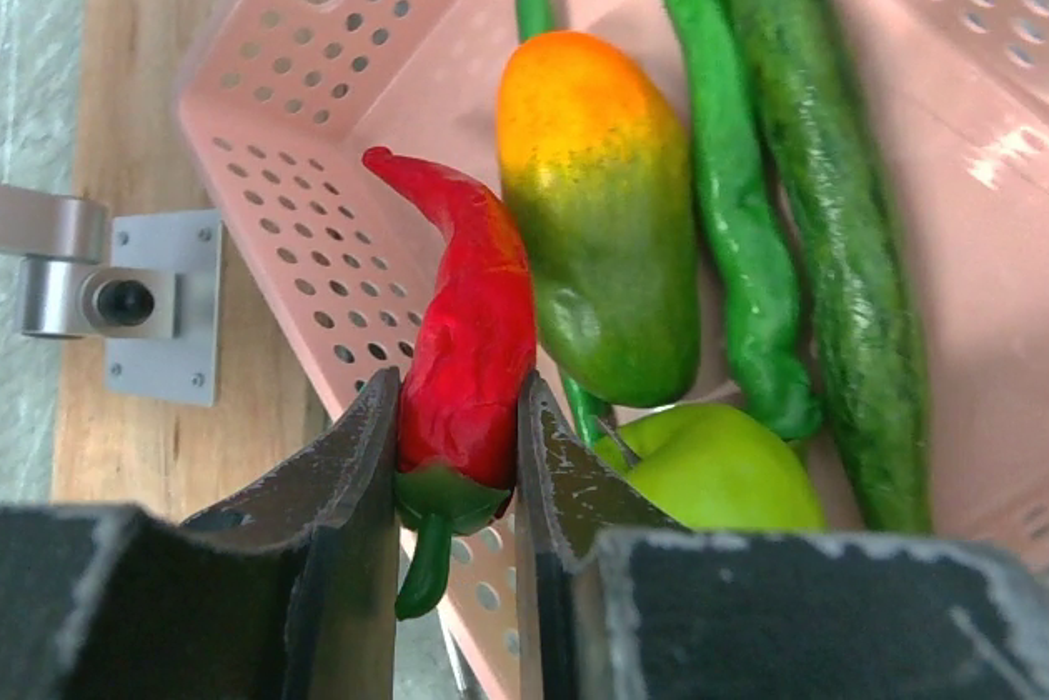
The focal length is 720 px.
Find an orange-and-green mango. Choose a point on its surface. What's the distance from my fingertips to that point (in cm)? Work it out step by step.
Where the fingertips would meet: pixel (469, 389), depth ≈ 14.9 cm
Orange-and-green mango: pixel (591, 134), depth ≈ 20.7 cm
Forward = object depth − fingertip depth = 20.7 − 14.9 = 5.8 cm
Right of the fingertips ≈ 3.3 cm
Down from the fingertips ≈ -6.6 cm
Total distance = √(forward² + right² + down²) = √(5.8² + 3.3² + (-6.6)²) = 9.4 cm
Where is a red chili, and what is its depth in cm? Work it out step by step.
Position in the image: (473, 350)
Opposite edges: (404, 382), (530, 373)
Apparent size = √((530 − 404)² + (382 − 373)²) = 126 px
Real size ≈ 2.3 cm
Distance = focal length × real size / apparent size = 720 × 2.3 / 126 = 13.1 cm
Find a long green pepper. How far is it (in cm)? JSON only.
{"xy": [748, 249], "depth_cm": 22.0}
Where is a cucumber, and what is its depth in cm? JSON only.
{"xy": [816, 132], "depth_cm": 20.0}
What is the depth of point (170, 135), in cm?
39.4
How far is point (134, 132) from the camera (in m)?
0.413
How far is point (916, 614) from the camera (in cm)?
3.2
